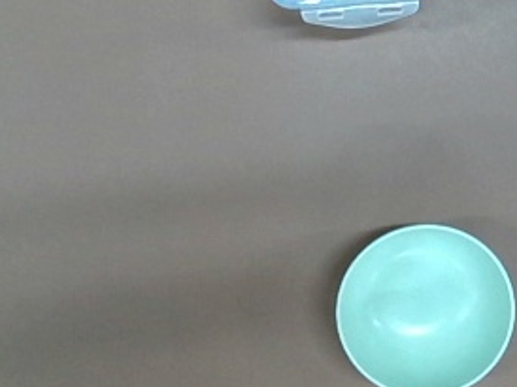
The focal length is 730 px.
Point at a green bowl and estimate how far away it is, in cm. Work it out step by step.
Location: (425, 308)
Edges: (336, 311), (514, 311)
Apparent span = 514 - 336 = 178 px
True span ≈ 13.6 cm
Distance from the camera = focal length · true span / apparent span = 730 · 13.6 / 178 = 55.8 cm
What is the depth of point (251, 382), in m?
0.609
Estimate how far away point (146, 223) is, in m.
0.594
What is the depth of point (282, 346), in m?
0.605
